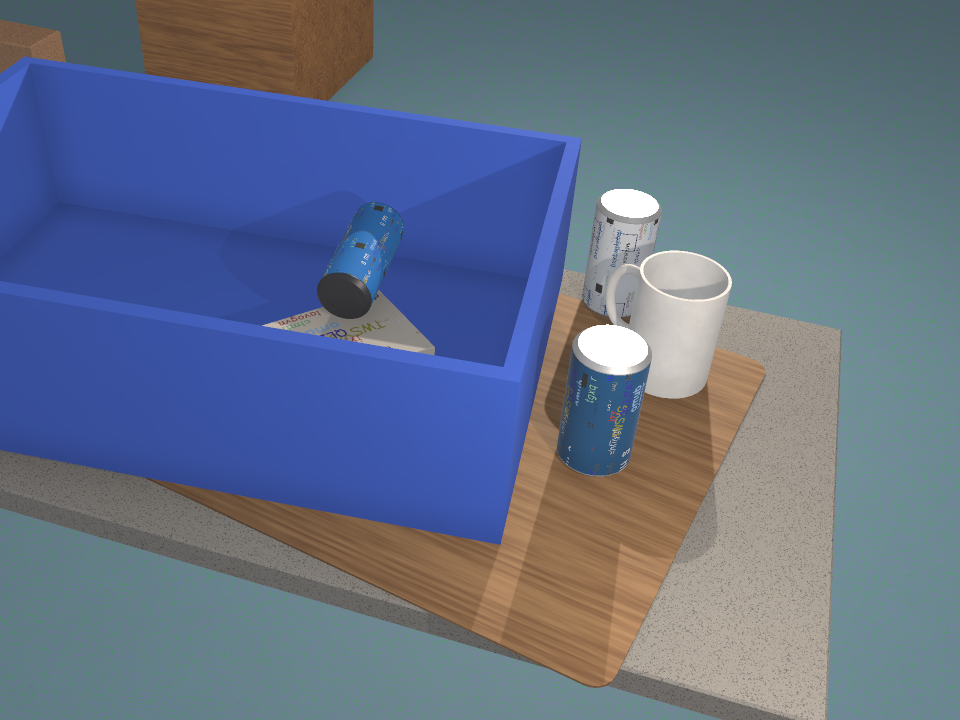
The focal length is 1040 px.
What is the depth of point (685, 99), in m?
3.12
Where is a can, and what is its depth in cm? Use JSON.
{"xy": [360, 261], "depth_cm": 97.5}
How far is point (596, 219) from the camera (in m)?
1.05
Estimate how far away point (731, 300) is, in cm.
228.5
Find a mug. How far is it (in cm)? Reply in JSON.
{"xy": [675, 319], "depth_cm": 94.7}
